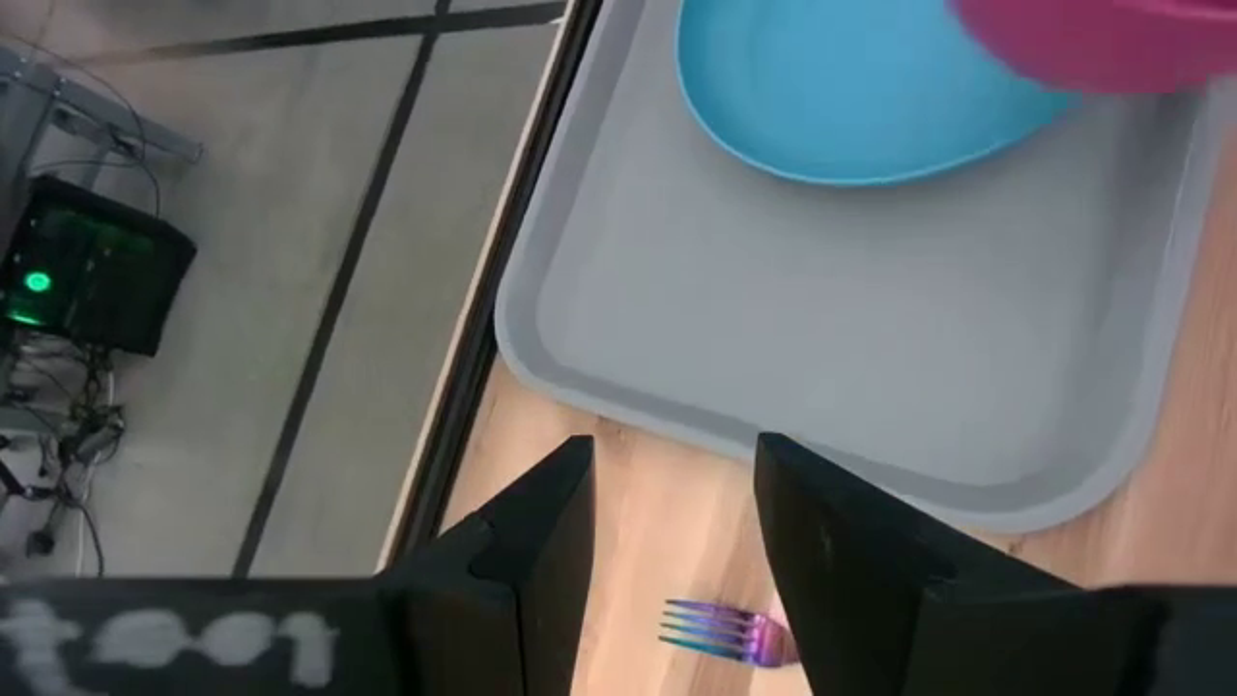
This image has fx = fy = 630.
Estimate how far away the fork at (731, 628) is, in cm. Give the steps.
Actual size: about 2.6 cm
Opposite edges: (724, 657), (737, 607)
Apparent size = sqrt((737 - 724)^2 + (657 - 607)^2) = 52 px
Distance from the camera = focal length * actual size / apparent size = 630 * 2.6 / 52 = 31.5 cm
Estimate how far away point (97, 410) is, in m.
2.35
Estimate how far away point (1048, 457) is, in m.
0.28
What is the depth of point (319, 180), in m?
2.17
